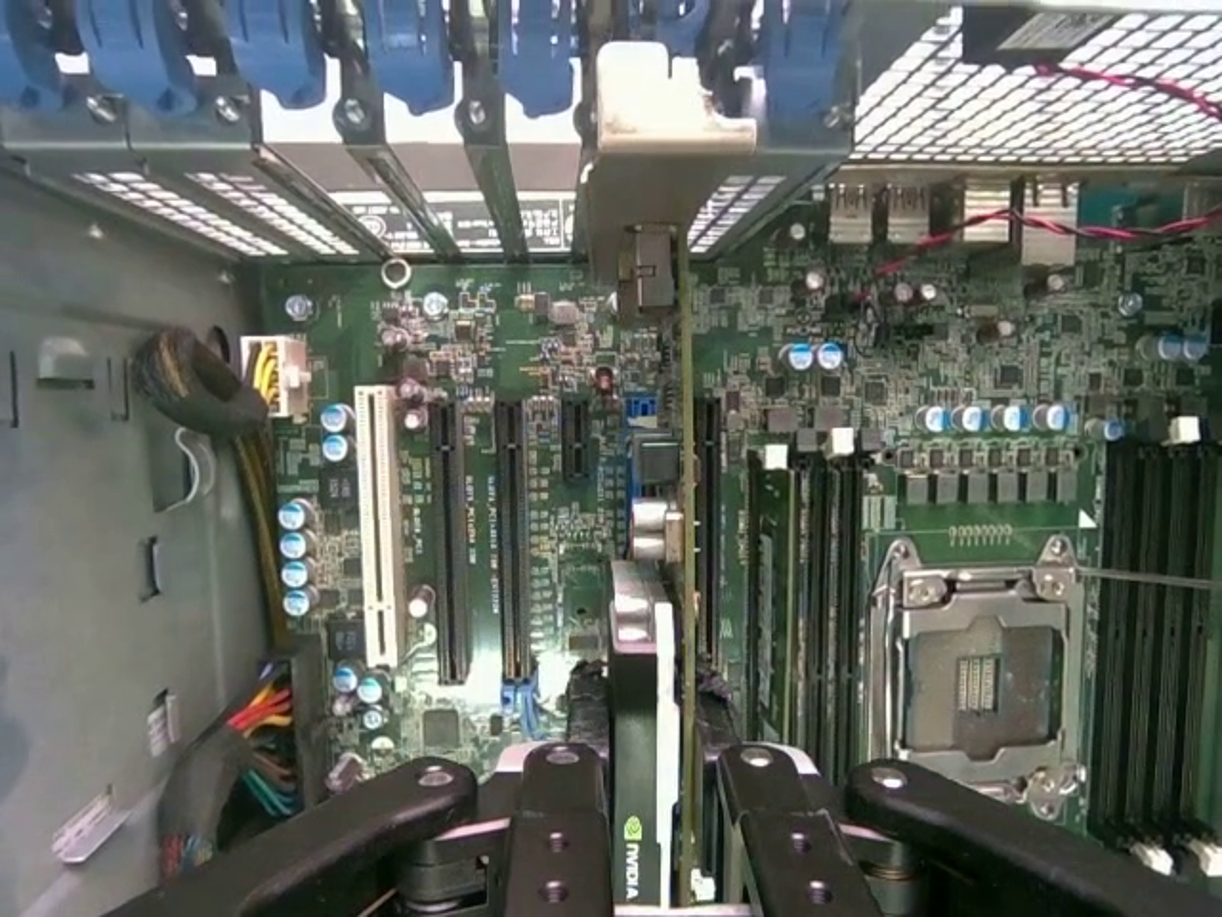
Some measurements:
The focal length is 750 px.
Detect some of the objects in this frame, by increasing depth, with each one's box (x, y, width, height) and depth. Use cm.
1. blue plastic clip: [76, 0, 124, 117], 10.9 cm
2. blue plastic clip: [225, 0, 102, 109], 11.1 cm
3. blue plastic clip: [365, 0, 89, 115], 11.1 cm
4. blue plastic clip: [498, 0, 75, 118], 11.4 cm
5. blue plastic clip: [760, 0, 84, 128], 11.5 cm
6. black cable bundle: [134, 327, 152, 315], 17.1 cm
7. white pci slot: [355, 386, 52, 283], 22.6 cm
8. black pcie slot: [495, 401, 38, 281], 23.3 cm
9. black pcie slot: [430, 403, 42, 281], 23.3 cm
10. black ram slot: [559, 397, 35, 84], 23.4 cm
11. black pcie slot: [695, 397, 27, 270], 23.7 cm
12. black pcie slot: [829, 458, 34, 325], 24.6 cm
13. green motherboard: [262, 218, 960, 609], 24.9 cm
14. black ram slot: [800, 455, 34, 307], 25.0 cm
15. black pcie slot: [743, 451, 21, 288], 25.1 cm
16. black pcie slot: [1088, 443, 130, 405], 26.1 cm

